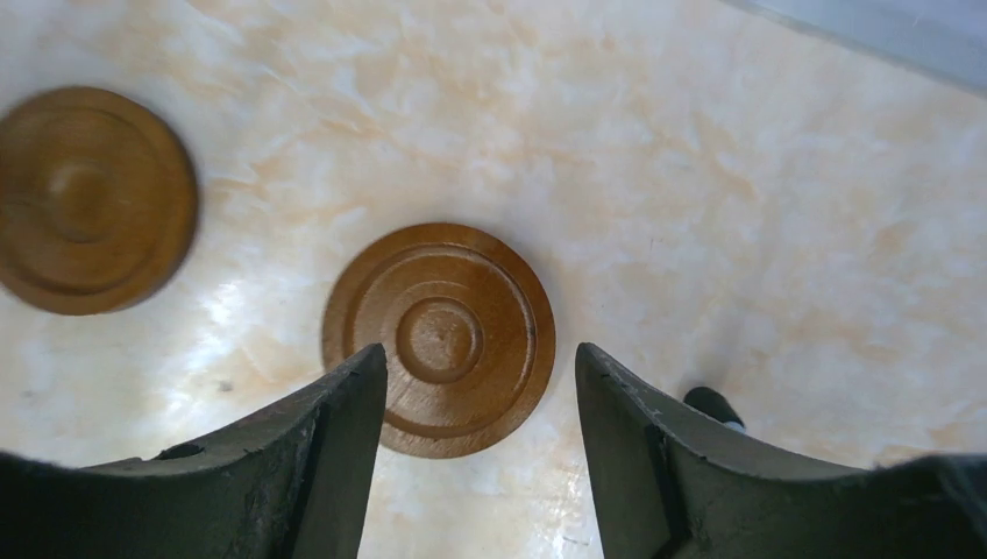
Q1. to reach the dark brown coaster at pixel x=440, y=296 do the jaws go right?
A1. No

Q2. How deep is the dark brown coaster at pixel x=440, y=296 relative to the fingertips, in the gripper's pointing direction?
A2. 6.6 centimetres ahead.

